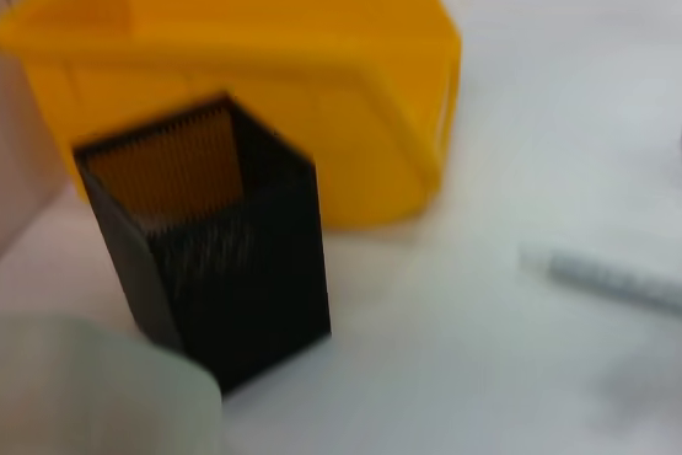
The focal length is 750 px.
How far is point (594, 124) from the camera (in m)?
0.503
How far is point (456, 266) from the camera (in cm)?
40.3
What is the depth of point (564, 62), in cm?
56.7
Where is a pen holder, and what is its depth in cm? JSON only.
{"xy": [215, 242], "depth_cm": 28.0}
